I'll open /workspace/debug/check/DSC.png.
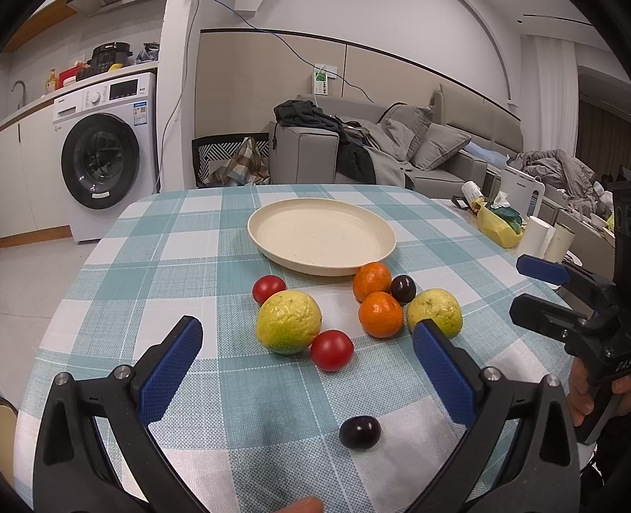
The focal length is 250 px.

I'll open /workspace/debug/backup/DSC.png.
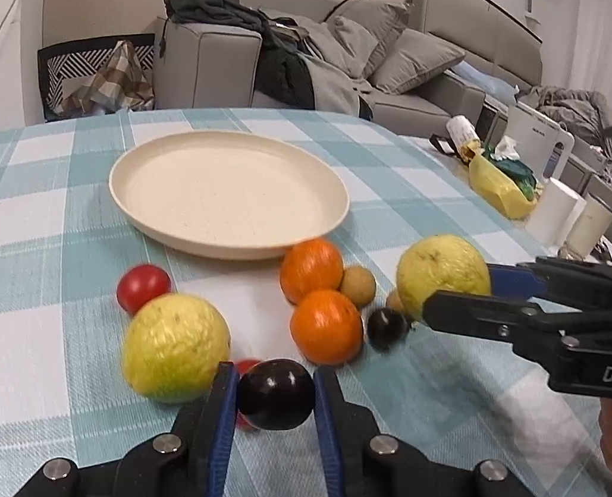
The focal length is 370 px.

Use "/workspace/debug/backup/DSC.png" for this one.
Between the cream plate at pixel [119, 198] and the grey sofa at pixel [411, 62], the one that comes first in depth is the cream plate.
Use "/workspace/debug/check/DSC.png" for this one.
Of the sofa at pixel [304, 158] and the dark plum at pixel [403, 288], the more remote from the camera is the sofa.
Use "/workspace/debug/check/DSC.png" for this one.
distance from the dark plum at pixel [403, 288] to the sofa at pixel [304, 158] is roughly 0.90 m
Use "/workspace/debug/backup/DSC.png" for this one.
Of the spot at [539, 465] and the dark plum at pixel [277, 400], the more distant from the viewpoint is the spot at [539, 465].
